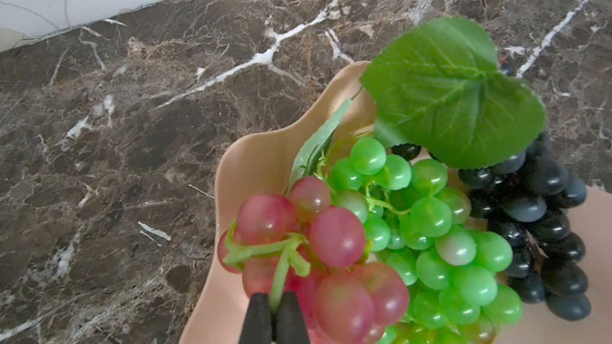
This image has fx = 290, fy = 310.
Sorting the image centre and the green leaf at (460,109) by x ascending, which comes first, the object or the centre?
The centre

Suppose a camera move to centre the green leaf is too small. Which side of centre will the green leaf still be on, right or left?
Right

